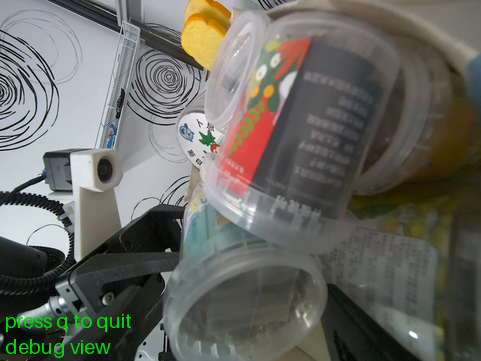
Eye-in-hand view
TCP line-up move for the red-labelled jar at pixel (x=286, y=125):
Right by 17 mm and up by 74 mm.
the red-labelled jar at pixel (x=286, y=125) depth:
64 mm.
